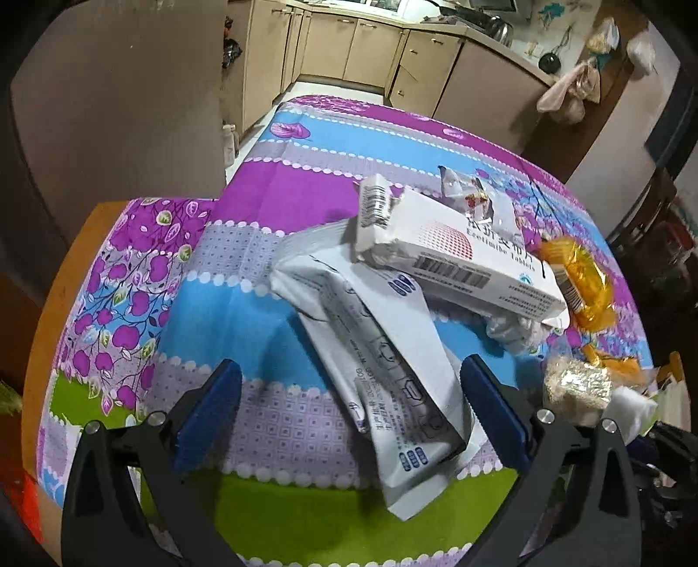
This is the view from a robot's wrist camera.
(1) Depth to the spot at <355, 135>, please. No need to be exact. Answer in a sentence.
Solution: The depth at the spot at <355, 135> is 255 mm.
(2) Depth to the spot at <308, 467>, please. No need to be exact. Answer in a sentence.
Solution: The depth at the spot at <308, 467> is 95 mm.
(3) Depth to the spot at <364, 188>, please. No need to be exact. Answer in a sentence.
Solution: The depth at the spot at <364, 188> is 122 mm.
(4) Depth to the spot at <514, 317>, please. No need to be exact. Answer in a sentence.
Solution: The depth at the spot at <514, 317> is 127 mm.
